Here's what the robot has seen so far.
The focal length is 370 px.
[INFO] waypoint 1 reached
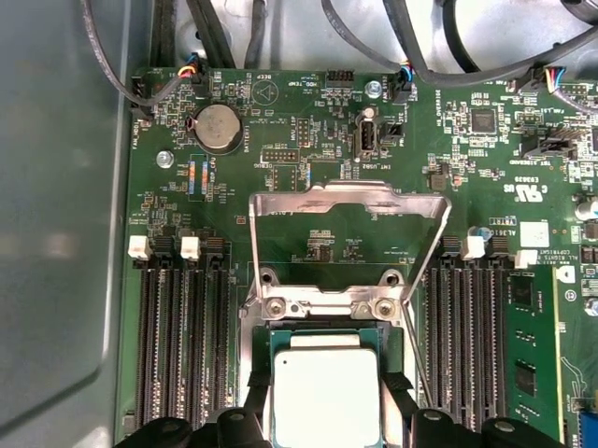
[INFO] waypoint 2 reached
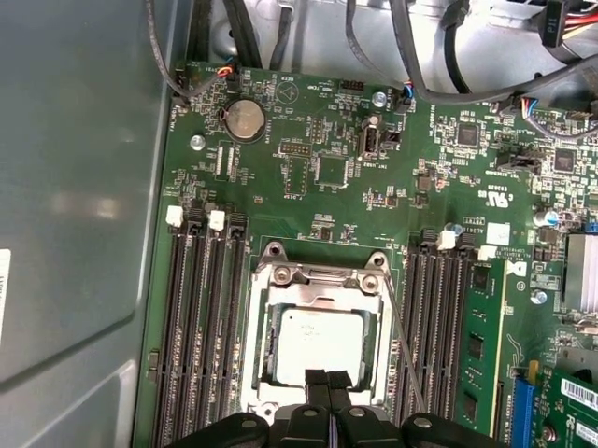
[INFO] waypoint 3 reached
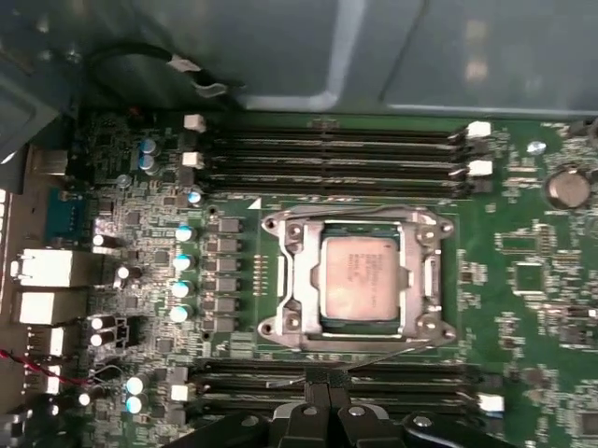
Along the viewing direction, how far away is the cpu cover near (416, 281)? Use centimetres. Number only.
19.0

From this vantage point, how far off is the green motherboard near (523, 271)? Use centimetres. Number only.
19.7

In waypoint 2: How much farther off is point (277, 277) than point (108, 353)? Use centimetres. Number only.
3.5

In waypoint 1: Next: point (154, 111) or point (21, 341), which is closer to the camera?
point (21, 341)

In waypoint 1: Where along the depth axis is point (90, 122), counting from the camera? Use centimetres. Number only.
13.8

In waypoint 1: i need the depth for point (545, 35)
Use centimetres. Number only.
19.2

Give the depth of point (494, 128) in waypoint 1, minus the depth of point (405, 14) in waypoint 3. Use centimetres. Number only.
4.2

